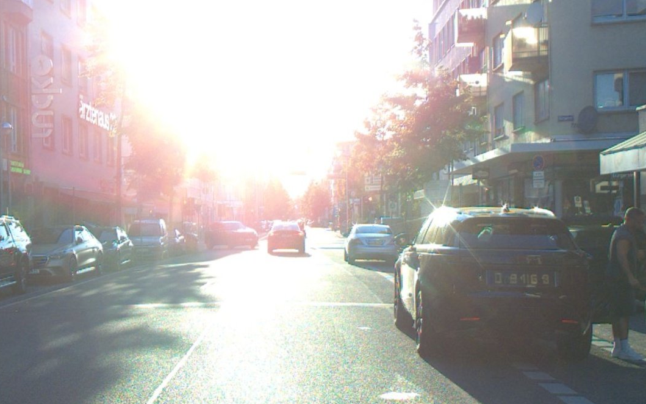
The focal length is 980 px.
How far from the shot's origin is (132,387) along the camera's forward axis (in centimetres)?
891

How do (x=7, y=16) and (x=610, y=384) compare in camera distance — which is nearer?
(x=610, y=384)

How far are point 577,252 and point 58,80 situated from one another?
3579 centimetres

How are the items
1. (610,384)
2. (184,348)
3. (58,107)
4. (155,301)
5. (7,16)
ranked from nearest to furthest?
(610,384) → (184,348) → (155,301) → (7,16) → (58,107)

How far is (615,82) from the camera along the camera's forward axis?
3636 centimetres

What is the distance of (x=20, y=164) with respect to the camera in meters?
36.0

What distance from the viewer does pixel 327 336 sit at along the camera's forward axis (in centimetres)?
1293

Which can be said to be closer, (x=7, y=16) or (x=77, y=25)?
(x=7, y=16)

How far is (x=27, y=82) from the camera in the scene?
37.8 metres

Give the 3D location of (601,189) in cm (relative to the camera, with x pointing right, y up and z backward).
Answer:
(990, 41, -3607)

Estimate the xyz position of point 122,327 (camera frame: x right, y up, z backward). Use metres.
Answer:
(-2.87, -1.72, -13.94)

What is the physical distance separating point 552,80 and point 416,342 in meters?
25.8

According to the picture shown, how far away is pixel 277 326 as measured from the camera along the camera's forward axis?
13921 millimetres

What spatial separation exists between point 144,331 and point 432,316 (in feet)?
14.3

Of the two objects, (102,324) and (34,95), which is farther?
(34,95)

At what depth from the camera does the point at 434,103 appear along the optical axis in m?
37.2

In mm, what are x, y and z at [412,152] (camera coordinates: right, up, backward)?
(3306, 1723, -36954)

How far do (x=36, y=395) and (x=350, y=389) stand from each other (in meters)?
2.84

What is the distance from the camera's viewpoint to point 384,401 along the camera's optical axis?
840 centimetres

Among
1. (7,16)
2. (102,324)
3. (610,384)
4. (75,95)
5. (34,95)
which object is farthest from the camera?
(75,95)

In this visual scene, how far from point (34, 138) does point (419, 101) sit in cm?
1521

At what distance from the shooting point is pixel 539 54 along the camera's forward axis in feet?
121

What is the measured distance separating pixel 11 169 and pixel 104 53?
9418mm
